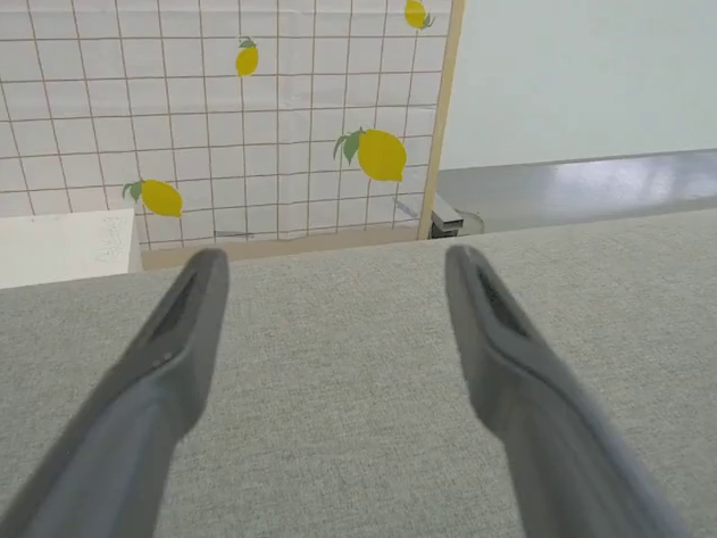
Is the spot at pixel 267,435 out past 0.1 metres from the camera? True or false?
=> true
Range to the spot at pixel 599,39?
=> Its depth is about 1.085 metres.
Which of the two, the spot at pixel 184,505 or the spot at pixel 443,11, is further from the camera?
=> It would be the spot at pixel 443,11.
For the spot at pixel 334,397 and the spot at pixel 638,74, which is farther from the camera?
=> The spot at pixel 638,74.
